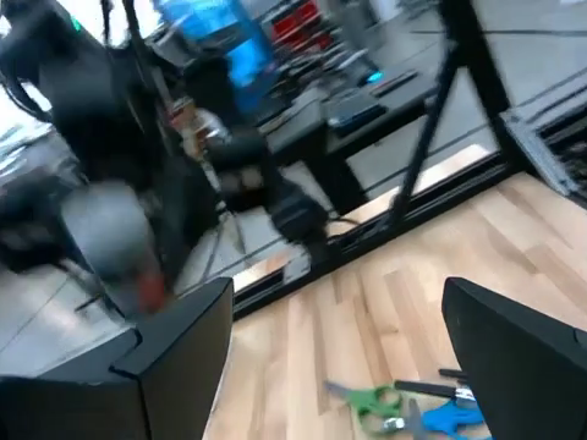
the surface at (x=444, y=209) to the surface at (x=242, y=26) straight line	97.7 cm
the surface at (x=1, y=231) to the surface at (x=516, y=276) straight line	50.4 cm
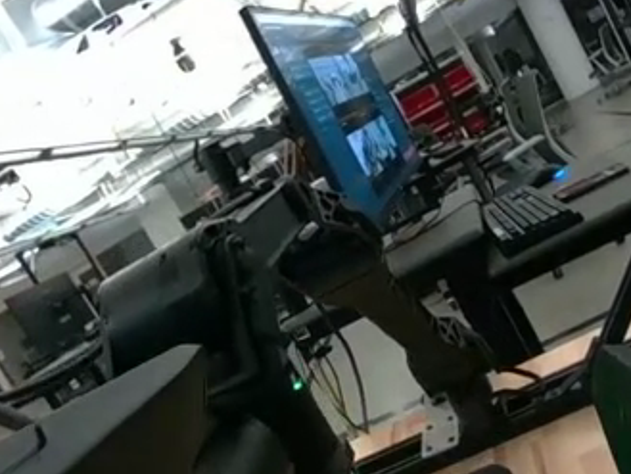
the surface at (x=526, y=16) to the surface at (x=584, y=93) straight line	81.5 cm
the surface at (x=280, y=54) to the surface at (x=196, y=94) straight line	434.9 cm
